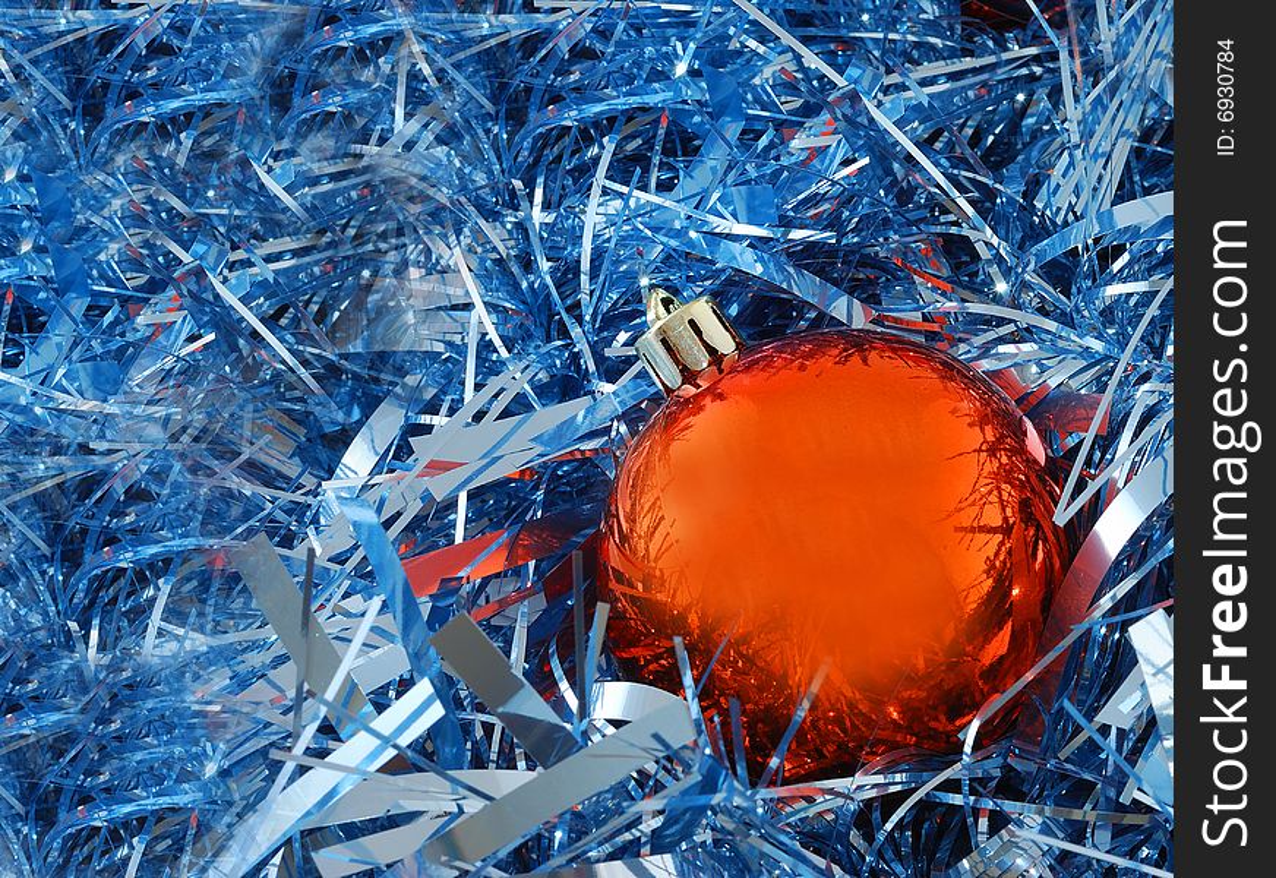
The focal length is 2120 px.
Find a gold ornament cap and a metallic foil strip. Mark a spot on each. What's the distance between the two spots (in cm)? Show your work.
Gold ornament cap: at (685, 341), depth ≈ 28.8 cm
Metallic foil strip: at (562, 788), depth ≈ 25.8 cm
Gap in the image plane ≈ 5.8 cm
Depth gap = 28.8 - 25.8 = 3.0 cm
Distance = √(gap in the image plane² + depth gap²) = √(5.8² + 3.0²) = 6.5 cm
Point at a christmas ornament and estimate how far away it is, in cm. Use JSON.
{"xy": [827, 537], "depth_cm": 26.8}
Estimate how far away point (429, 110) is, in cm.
35.5
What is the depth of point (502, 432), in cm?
31.1
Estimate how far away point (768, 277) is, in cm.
32.7
